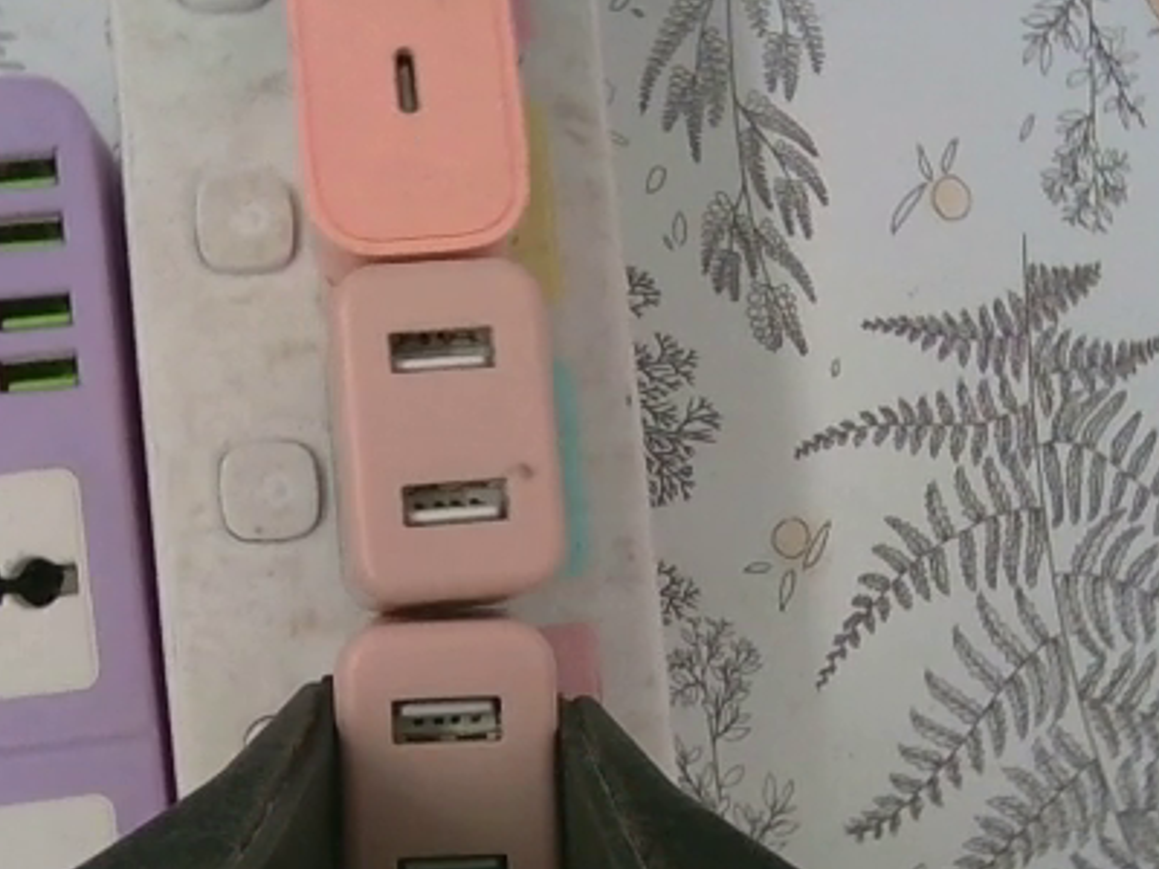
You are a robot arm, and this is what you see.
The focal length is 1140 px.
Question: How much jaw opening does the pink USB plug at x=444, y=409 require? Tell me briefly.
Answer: Looks like 2.5 cm.

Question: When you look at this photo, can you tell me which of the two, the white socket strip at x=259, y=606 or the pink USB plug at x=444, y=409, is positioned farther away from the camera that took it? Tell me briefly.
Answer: Probably the white socket strip.

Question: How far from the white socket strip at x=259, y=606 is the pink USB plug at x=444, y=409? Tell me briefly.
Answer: My estimate is 5.6 cm.

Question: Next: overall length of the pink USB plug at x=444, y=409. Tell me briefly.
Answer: It's 4.1 cm long.

